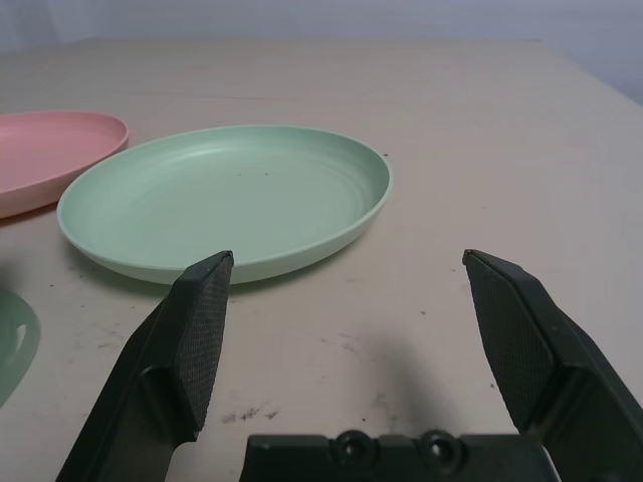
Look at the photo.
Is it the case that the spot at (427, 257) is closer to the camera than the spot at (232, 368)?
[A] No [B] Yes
[A]

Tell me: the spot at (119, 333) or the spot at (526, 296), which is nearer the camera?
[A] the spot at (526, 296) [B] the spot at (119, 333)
[A]

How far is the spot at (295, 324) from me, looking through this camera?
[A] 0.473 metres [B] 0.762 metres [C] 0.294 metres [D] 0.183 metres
[D]

